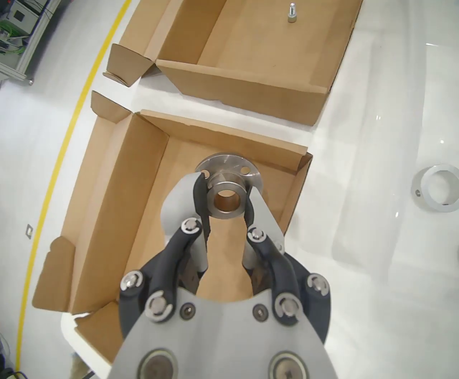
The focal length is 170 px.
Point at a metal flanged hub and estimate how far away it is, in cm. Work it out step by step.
Pixel: (230, 174)
Endpoints: (221, 153), (241, 214)
Apparent size = √((241 − 221)² + (214 − 153)²) = 64 px
Actual size ≈ 4.8 cm
Depth = focal length × actual size ÷ apparent size = 170 × 4.8 ÷ 64 = 12.8 cm
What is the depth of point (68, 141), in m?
1.470
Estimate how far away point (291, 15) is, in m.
0.219
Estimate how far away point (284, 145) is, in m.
0.152
